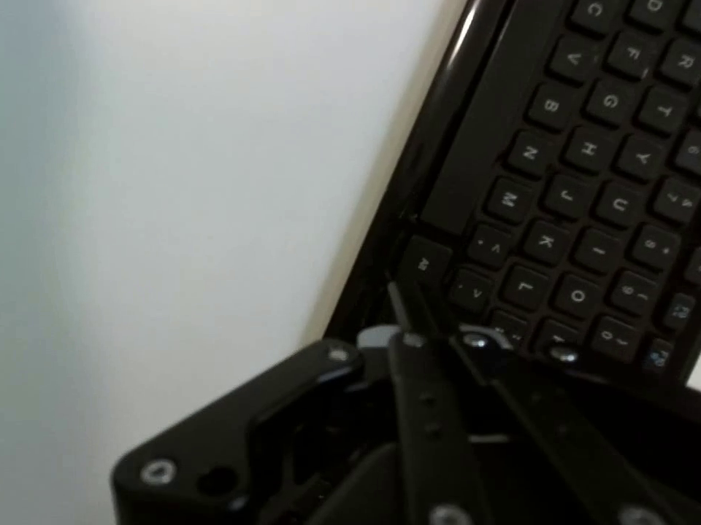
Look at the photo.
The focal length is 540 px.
Q1. Tell me how far into the scene the Alt key at [424, 263] sits, measured from the camera. Use centimetres. Leave out the unit.
A1. 20.6

Q2. What's the depth to the keyboard at [578, 146]? Use centimetres. Leave out the unit.
A2. 20.7

Q3. Along the viewing direction, how far away is the surface at [441, 270]? Use centimetres. Leave out the unit.
A3. 20.6

